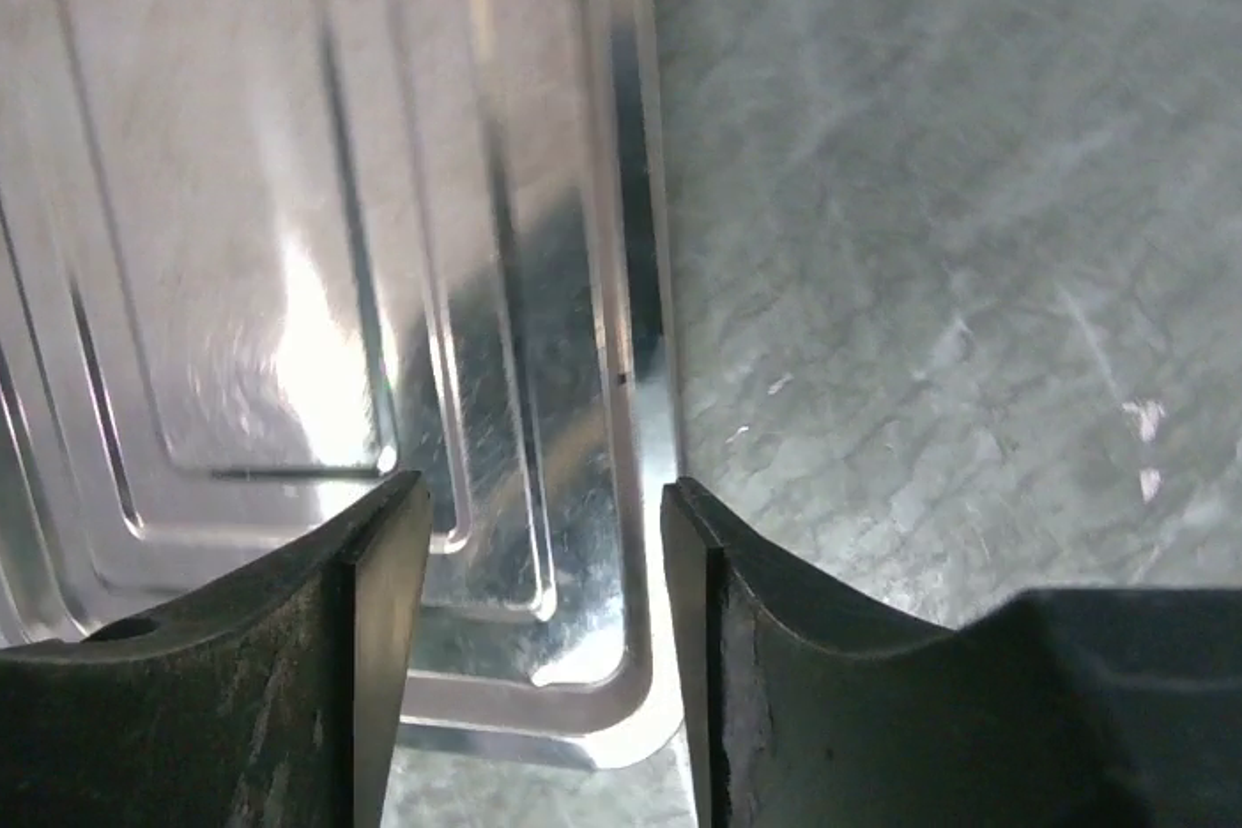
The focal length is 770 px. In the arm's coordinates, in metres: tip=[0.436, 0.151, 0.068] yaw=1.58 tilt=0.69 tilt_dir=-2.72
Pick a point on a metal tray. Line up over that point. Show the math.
Metal tray: at (276, 200)
Where the gripper would land: (623, 419)
Offset right in the picture ≈ -0.100 m
Offset up in the picture ≈ 0.056 m
Picture right, in the arm's axes = (cos(yaw), sin(yaw)) = (cos(1.58), sin(1.58)) = (-0.009, 1.000)
Picture up, in the arm's axes = (-sin(yaw), cos(yaw)) = (-1.000, -0.009)
Move = offset right × picture right + offset up × picture up = -0.100 × (-0.009, 1.000) + 0.056 × (-1.000, -0.009) = (-0.055, -0.101) m
Target = tip + move = (0.436, 0.151) + (-0.055, -0.101) = (0.381, 0.050) m
Distance to move = √((-0.055)² + (-0.101)²) = 0.115 m
Lined up before moving (within 0.02 m)? 0.115 ≥ 0.02, so no
